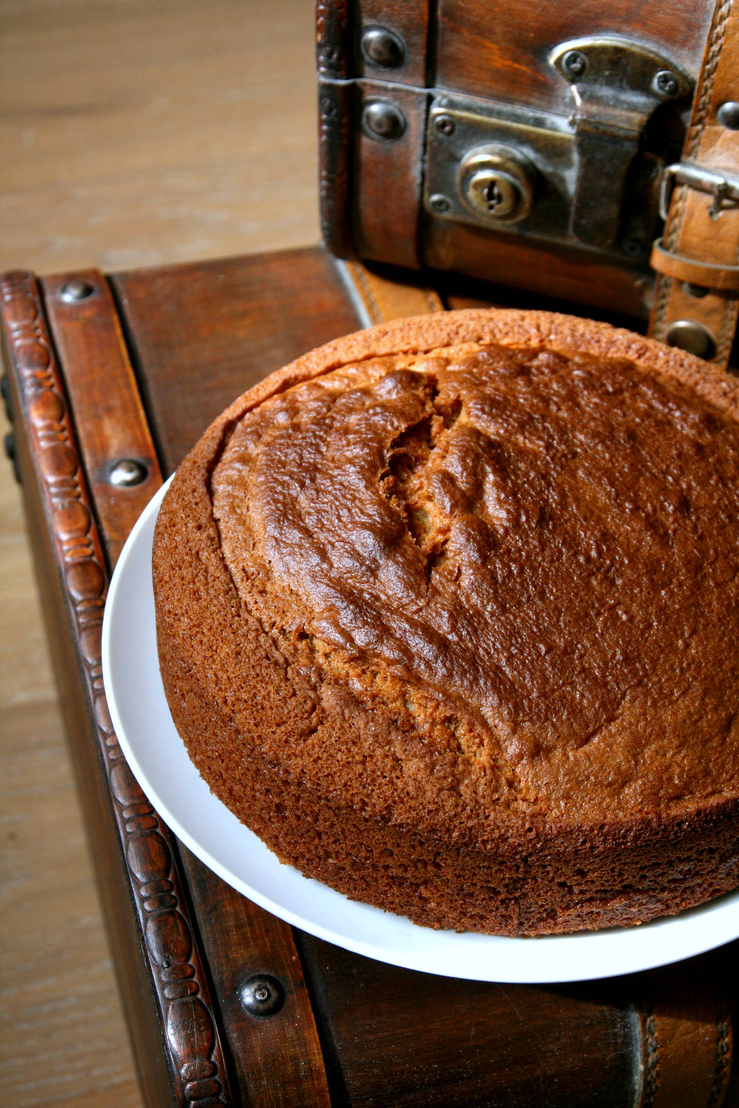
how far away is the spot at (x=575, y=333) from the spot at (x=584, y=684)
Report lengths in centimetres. The distance of the spot at (x=584, y=684) from the spot at (x=575, y=333) is about 11.7 centimetres.
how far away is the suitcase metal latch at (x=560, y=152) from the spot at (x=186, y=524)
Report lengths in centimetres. The distance of the spot at (x=186, y=524) from the suitcase metal latch at (x=560, y=152) is about 17.1 centimetres.
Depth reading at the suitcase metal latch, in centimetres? From the viewpoint of this photo, the suitcase metal latch is 51.6 centimetres away.
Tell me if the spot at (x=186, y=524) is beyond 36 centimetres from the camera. Yep
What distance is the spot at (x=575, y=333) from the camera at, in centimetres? Measured from the camera, the spot at (x=575, y=333) is 48.7 centimetres away.
